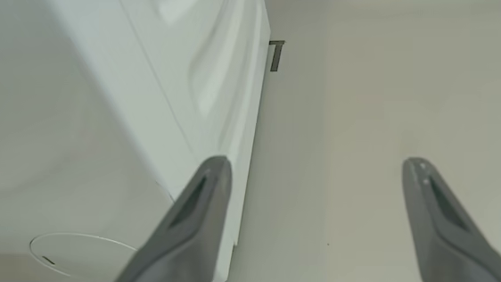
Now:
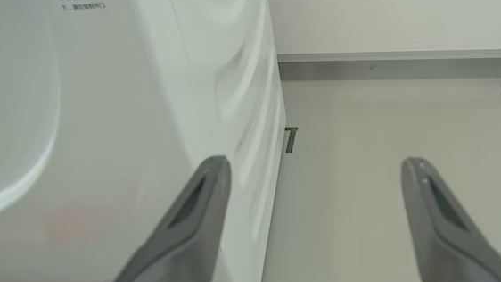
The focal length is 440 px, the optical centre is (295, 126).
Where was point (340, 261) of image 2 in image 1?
[334, 198]
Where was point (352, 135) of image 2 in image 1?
[349, 48]
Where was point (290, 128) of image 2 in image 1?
[275, 42]
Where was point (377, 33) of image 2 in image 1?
out of view
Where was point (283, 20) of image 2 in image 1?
out of view
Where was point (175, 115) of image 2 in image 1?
[56, 10]
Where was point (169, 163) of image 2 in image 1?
[69, 87]
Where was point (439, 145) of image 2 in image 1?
[452, 58]
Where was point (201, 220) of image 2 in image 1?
on the gripper
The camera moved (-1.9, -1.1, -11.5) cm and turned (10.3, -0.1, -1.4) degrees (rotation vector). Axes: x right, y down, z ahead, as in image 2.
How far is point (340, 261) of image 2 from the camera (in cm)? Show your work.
In image 1: (334, 198)
Lens distortion: small
Without the rotation = (334, 198) rotated by (-10.3, 0.1, 1.4) degrees = (334, 284)
Shift in y = 284 - 261 = 23 px
Pixels from centre = 284 - 126 = 158 px
Depth = (focal length * move down - pixels from centre * move ahead) / shift = (440 * (-1.1) - 158 * (-11.5)) / 23 = (-484 - (-1817)) / 23 = 1333 / 23 = 58.0 cm
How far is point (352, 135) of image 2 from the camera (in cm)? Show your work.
In image 1: (349, 48)
Lens distortion: small
Without the rotation = (349, 48) rotated by (-10.3, 0.1, 1.4) degrees = (350, 129)
Shift in y = 129 - 135 = -6 px, too small to triangulate
Estimated depth ≈ 81.6 cm
